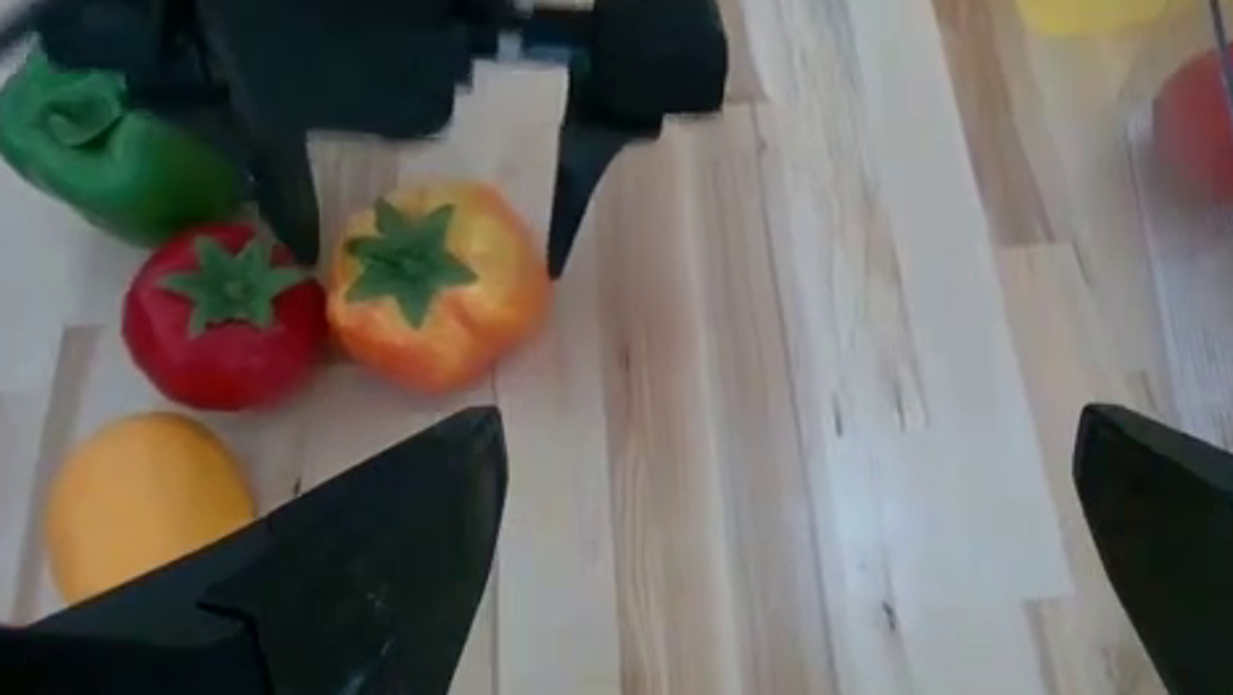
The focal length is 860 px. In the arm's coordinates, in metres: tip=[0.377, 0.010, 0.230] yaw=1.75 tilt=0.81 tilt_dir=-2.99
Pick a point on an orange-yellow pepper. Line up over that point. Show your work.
Orange-yellow pepper: at (431, 284)
Spot straight below the gripper: (725, 624)
Gap right in the picture ≈ -0.105 m
Gap up in the picture ≈ 0.105 m
Picture right, in the arm's axes = (cos(yaw), sin(yaw)) = (cos(1.75), sin(1.75)) = (-0.178, 0.984)
Picture up, in the arm's axes = (-sin(yaw), cos(yaw)) = (-0.984, -0.178)
Move = gap right × picture right + gap up × picture up = -0.105 × (-0.178, 0.984) + 0.105 × (-0.984, -0.178) = (-0.085, -0.122) m
Goal = tip + move = (0.377, 0.010) + (-0.085, -0.122) = (0.292, -0.112) m
Distance to move = √((-0.085)² + (-0.122)²) = 0.149 m
Lined up already (within 0.02 m)? 0.149 ≥ 0.02, so no
